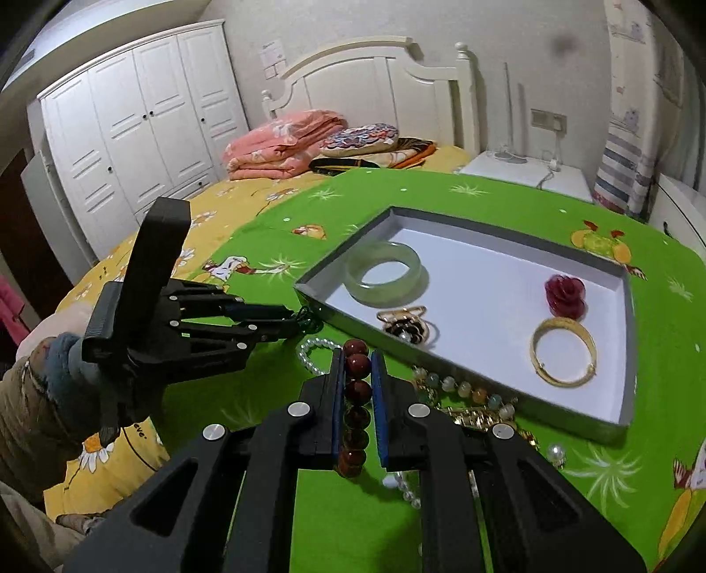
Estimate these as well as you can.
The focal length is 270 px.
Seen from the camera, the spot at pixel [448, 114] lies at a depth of 1075 millimetres.
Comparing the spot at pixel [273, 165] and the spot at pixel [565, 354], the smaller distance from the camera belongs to the spot at pixel [565, 354].
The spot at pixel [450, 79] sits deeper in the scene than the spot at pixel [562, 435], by 806 millimetres.
